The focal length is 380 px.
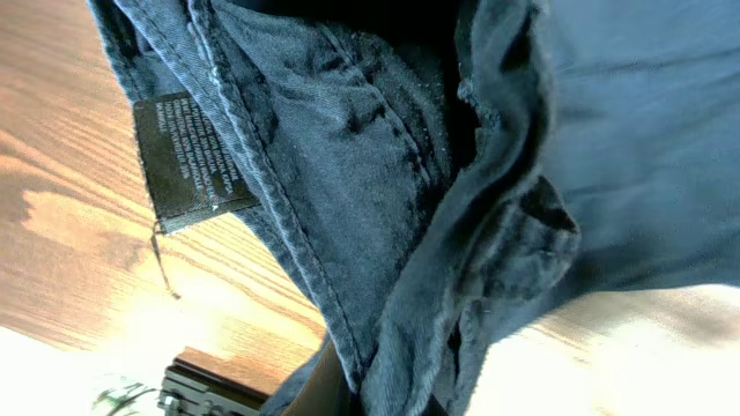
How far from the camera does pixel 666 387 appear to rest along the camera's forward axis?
0.363m

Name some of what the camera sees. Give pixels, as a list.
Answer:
- black label [185, 156]

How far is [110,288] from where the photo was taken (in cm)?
40.0

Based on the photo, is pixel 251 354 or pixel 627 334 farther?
pixel 251 354

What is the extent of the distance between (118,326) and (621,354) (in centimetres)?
52.7

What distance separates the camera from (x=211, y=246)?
14.55 inches

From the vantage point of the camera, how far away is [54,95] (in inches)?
13.32

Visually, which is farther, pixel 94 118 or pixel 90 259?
pixel 90 259

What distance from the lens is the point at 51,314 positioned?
0.422 m

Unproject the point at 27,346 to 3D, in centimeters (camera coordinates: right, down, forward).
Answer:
(-40.8, 16.3, 44.3)

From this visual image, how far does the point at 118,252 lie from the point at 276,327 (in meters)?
0.181

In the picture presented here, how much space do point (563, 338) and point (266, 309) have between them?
0.966 ft

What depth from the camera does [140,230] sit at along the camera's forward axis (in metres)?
0.373

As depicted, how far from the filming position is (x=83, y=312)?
0.416 metres

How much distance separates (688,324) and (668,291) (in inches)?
1.58

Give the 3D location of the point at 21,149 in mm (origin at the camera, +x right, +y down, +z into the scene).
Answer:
(-338, -58, 360)

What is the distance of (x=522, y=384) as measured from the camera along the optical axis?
1.245ft
